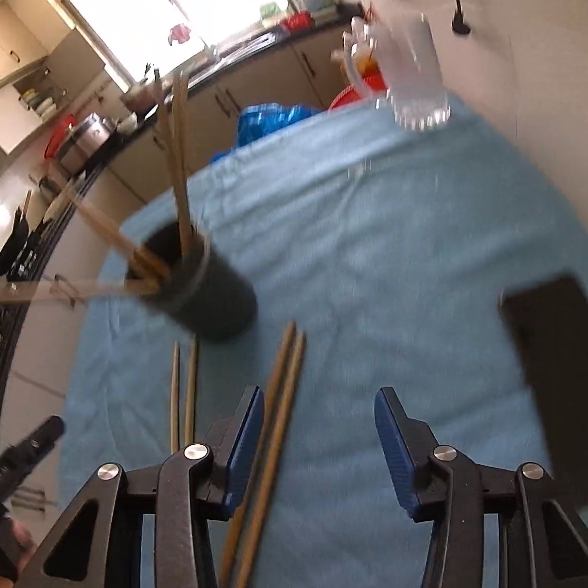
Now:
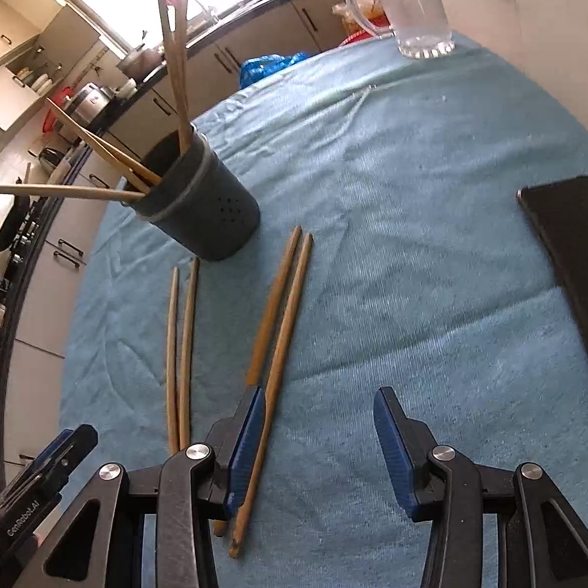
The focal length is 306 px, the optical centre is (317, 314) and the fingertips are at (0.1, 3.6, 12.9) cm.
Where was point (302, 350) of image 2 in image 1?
[296, 443]
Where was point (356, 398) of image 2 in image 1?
[343, 487]
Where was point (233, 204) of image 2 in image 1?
[231, 298]
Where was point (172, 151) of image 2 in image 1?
[173, 244]
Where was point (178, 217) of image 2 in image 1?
[181, 311]
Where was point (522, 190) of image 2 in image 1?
[504, 295]
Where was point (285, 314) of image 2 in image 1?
[281, 409]
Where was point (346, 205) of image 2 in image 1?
[338, 301]
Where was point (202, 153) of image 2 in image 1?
[203, 252]
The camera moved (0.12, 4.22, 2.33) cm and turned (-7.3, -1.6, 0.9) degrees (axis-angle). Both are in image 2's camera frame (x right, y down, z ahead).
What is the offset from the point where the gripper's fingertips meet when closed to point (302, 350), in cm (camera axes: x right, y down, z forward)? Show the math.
Match in image 1: (296, 443)
Lens distortion: too large to triangulate
Estimated depth ≈ 19.4 cm
Right of the camera = (x - centre x) * depth / focal length = (302 - 317) * 19.4 / 306 = -1.0 cm
Down from the camera = (y - centre y) * depth / focal length = (350 - 314) * 19.4 / 306 = 2.3 cm
Offset = (right, down, depth) - fingertips = (-1.0, 2.3, 19.4) - (0.1, 3.6, 12.9) = (-1.1, -1.3, 6.5) cm
Is that point where the fingertips would close? no
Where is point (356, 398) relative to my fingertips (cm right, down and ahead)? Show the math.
Match in image 1: (343, 487)
Lens distortion: too large to triangulate
Estimated depth ≈ 16.9 cm
Right of the camera ≈ 2.2 cm
Down from the camera ≈ 4.8 cm
Offset = (right, down, depth) - fingertips = (2.2, 4.8, 16.9) - (0.1, 3.6, 12.9) = (2.1, 1.2, 4.0) cm
Is that point where the fingertips would close? no
